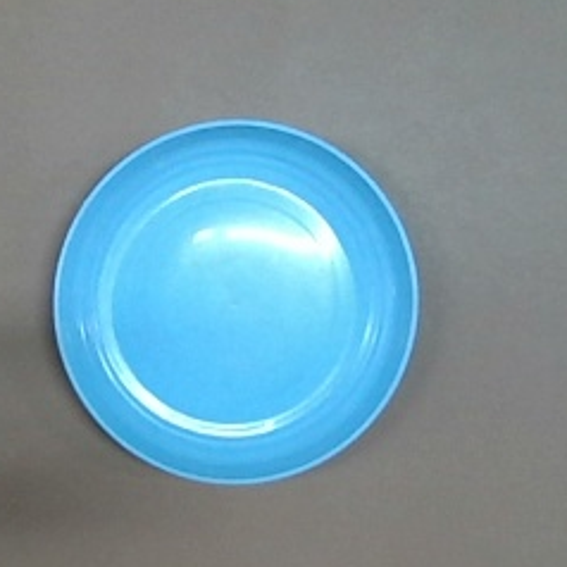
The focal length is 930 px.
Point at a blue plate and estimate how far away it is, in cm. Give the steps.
Location: (237, 306)
Opposite edges: (53, 302), (420, 302)
Size in pixels = 420 − 53 = 367 px
Real size ≈ 19.7 cm
Distance from the camera = focal length × real size ÷ size in pixels = 930 × 19.7 ÷ 367 = 49.9 cm
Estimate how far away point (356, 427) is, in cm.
50.6
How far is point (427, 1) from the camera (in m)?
0.492
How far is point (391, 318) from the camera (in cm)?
50.7
